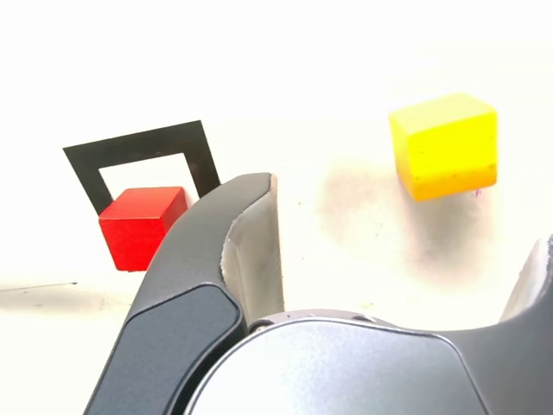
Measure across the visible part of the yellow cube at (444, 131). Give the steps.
Actual span ≈ 5.2 cm
Endpoints: (437, 99), (457, 192)
Span in pixels = √((457 − 437)² + (192 − 99)²) = 95 px
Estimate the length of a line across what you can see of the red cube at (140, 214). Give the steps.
Actual span ≈ 5.2 cm
Endpoints: (113, 256), (159, 187)
Span in pixels = √((159 − 113)² + (256 − 187)²) = 83 px
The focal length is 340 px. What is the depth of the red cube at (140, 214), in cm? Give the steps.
Depth = focal length × actual span / span in pixels = 340 × 5.2 / 83 = 21.3 cm
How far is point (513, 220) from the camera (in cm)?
22.1
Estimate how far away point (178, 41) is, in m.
0.18
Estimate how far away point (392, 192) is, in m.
0.22
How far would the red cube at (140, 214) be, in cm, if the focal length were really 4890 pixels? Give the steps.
Depth = focal length × actual span / span in pixels = 4890 × 5.2 / 83 = 306.4 cm
